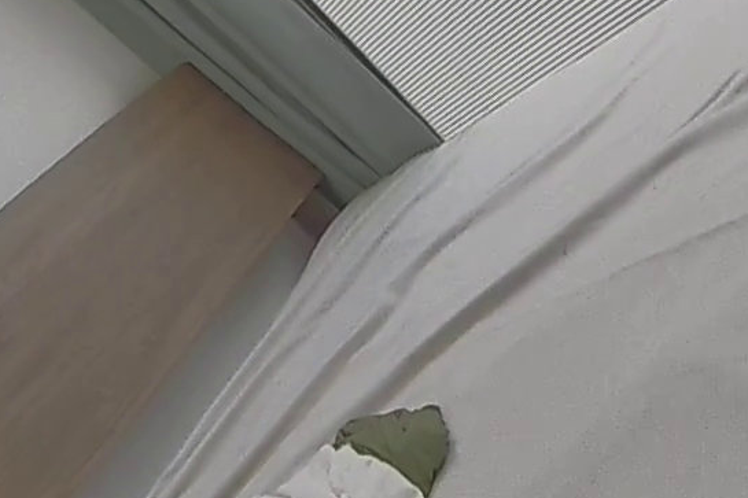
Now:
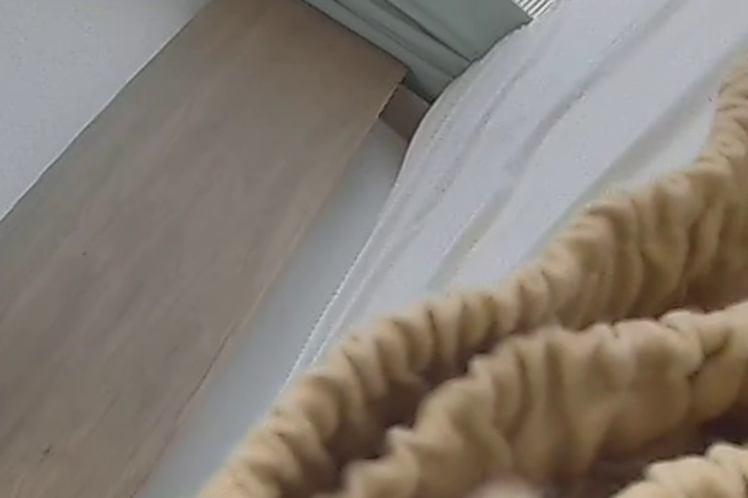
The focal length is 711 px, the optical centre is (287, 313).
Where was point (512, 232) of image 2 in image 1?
[384, 350]
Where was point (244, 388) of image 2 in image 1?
[134, 463]
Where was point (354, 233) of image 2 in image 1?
[254, 324]
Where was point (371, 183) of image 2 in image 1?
[275, 277]
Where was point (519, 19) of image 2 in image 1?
[431, 142]
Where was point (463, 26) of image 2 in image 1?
[377, 144]
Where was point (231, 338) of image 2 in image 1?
[127, 412]
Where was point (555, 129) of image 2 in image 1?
[438, 256]
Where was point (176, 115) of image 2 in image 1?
[100, 195]
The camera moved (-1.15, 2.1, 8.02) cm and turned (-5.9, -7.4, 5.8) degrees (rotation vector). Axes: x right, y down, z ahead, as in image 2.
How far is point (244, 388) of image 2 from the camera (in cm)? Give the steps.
Same point in image 1: (134, 463)
Lens distortion: small
With the camera's turn undone = (134, 463) rotated by (5.9, 7.4, -5.8) degrees = (241, 396)
Shift in y = 396 - 388 = 8 px, too small to triangulate
Depth ≈ 105.5 cm
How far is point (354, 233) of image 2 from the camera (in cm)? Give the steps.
Same point in image 1: (254, 324)
Lens distortion: small
With the camera's turn undone = (254, 324) rotated by (5.9, 7.4, -5.8) degrees = (344, 249)
Shift in y = 249 - 233 = 16 px
Pixels from centre = 249 - 313 = -64 px
Depth = (focal length × move down - pixels from centre × move ahead) / shift = (711 × 2.1 - (-64) × 8.02) / 16 = (1493.1 - (-513.28)) / 16 = 2006.38 / 16 = 125.4 cm
